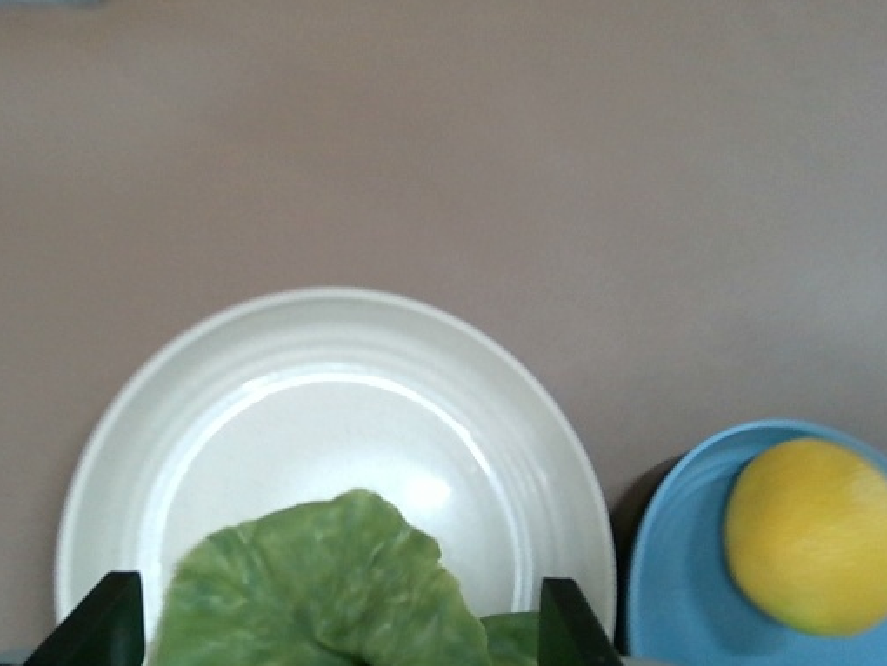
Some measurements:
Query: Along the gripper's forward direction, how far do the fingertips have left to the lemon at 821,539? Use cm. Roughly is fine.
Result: approximately 10 centimetres
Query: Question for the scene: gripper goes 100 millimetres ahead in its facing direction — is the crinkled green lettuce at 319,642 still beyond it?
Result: no
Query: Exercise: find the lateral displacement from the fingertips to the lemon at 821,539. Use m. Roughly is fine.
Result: right 0.18 metres
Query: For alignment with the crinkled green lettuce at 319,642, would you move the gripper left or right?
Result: left
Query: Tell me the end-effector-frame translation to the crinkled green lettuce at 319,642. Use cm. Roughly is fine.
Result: left 1 centimetre, down 4 centimetres, forward 6 centimetres
